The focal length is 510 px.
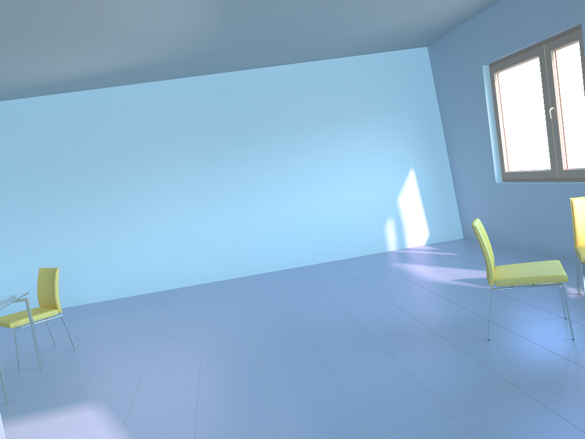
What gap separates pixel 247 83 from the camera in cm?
624

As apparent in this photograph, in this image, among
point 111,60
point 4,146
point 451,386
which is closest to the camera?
point 451,386

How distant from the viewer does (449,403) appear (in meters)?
2.38

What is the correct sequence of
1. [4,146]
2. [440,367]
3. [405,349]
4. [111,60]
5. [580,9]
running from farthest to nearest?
[4,146], [111,60], [580,9], [405,349], [440,367]

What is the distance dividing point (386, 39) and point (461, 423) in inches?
184

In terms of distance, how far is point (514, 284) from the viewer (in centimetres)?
295

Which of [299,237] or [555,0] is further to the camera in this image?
[299,237]

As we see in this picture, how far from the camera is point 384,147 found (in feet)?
21.1

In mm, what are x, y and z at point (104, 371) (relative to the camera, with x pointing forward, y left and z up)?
(3589, 1329, -1074)

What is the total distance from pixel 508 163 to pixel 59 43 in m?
4.46

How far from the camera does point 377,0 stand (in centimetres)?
430

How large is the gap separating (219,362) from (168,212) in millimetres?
3046

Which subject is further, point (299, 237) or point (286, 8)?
point (299, 237)

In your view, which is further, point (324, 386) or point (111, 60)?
point (111, 60)

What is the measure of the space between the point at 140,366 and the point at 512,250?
390 cm

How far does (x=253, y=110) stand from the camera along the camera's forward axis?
6.23 m

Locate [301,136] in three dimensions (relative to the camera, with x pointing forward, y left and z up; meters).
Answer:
(6.29, -0.11, 1.03)

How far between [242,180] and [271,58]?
58.0 inches

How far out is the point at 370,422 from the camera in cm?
232

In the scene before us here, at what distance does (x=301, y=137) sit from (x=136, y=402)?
4057mm

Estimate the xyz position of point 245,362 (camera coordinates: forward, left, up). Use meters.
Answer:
(3.32, 0.31, -0.94)

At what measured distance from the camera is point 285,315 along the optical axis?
426cm

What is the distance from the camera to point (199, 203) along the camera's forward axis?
241 inches
